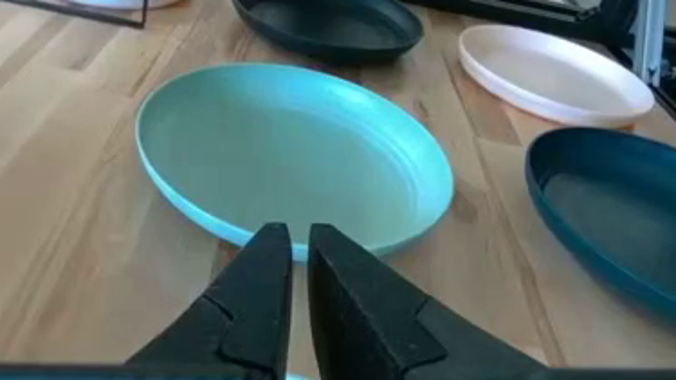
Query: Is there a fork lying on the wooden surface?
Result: No, no fork is visible.
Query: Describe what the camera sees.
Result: Several shallow round plates in different colors are set out on a wooden surface. The dark jaws of a gripper reach in from the bottom of the view, and some metal framework is visible near the top right corner.
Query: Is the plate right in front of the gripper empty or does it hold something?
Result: It is empty.
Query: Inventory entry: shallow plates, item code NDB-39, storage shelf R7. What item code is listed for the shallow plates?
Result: NDB-39
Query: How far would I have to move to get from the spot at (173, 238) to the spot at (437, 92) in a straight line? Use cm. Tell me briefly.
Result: approx 30.7cm
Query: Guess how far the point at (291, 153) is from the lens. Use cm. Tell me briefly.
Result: Depth: 39.1cm.
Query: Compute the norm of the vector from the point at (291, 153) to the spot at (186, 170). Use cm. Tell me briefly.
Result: Roughly 7.9cm in a straight line.
